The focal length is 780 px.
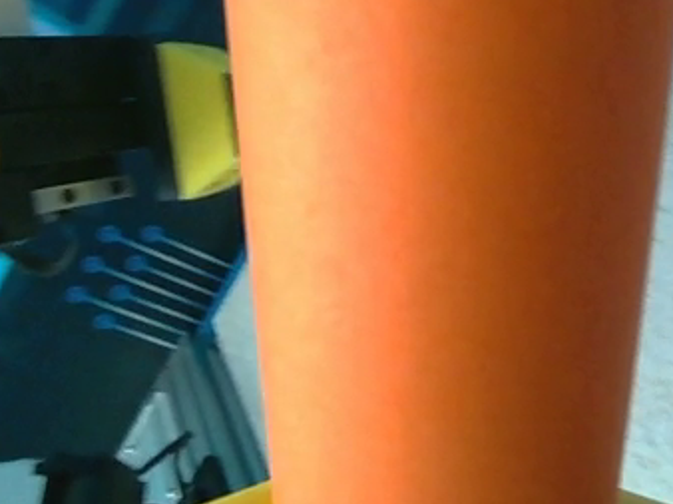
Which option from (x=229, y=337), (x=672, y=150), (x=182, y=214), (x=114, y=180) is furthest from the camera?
(x=182, y=214)

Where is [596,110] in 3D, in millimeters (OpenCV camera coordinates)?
(14, -8, 41)

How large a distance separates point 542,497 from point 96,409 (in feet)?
3.004

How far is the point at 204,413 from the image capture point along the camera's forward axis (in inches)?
30.69

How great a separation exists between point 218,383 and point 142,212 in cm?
20.2

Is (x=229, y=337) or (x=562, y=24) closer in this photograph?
(x=562, y=24)

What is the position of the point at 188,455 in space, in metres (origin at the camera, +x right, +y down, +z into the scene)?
(-0.138, 0.192, 0.767)

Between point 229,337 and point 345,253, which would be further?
point 229,337

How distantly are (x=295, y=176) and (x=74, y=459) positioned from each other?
0.579m

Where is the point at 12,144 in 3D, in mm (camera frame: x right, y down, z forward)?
(-108, -37, 273)

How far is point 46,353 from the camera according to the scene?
2.836 ft

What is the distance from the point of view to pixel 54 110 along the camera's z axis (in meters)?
0.282

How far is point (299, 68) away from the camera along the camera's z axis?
42 mm

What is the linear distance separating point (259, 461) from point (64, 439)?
0.352 meters

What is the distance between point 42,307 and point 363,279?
2.821 feet

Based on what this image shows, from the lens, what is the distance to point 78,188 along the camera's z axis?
0.297 metres

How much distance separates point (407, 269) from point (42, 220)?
26.7 centimetres

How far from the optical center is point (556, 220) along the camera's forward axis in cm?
4.3

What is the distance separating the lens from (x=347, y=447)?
0.048 metres

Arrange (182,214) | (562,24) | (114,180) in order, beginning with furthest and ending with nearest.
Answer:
(182,214) → (114,180) → (562,24)

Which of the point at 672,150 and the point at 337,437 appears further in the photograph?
the point at 672,150

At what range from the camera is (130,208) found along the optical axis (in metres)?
0.839

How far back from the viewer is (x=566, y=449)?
0.156 ft
